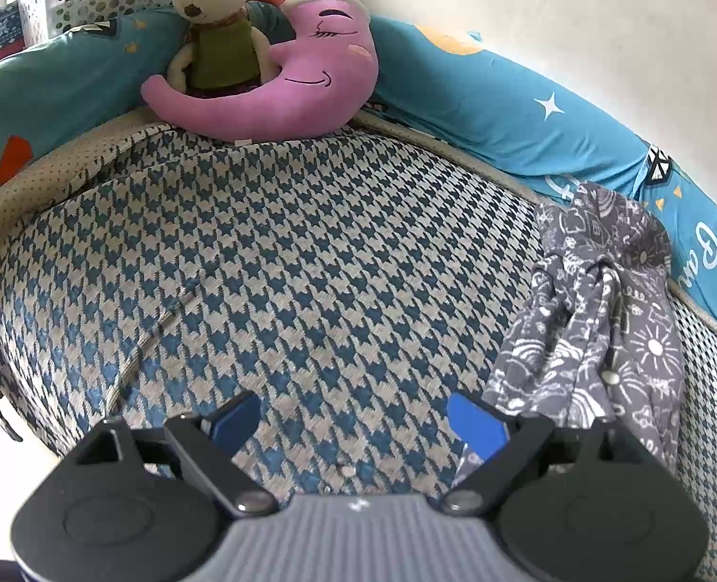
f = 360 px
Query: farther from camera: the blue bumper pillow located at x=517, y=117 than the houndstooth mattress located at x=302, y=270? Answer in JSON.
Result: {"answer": true}
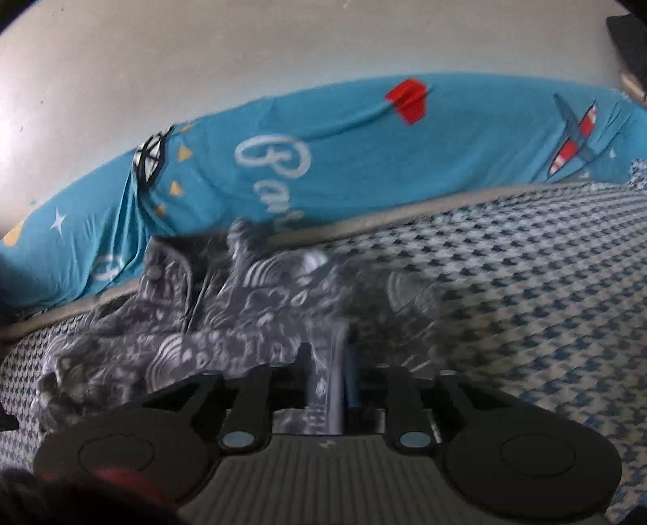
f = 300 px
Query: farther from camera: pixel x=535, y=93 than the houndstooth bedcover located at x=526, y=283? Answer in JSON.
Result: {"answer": true}
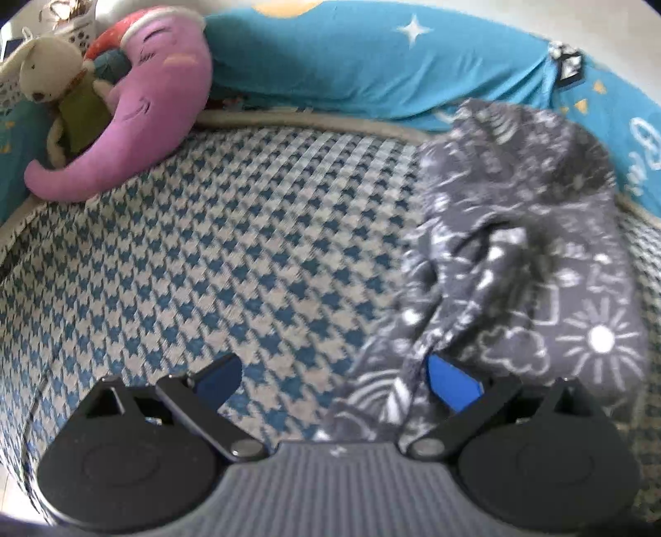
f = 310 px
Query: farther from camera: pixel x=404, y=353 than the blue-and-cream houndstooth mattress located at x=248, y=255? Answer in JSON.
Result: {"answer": false}
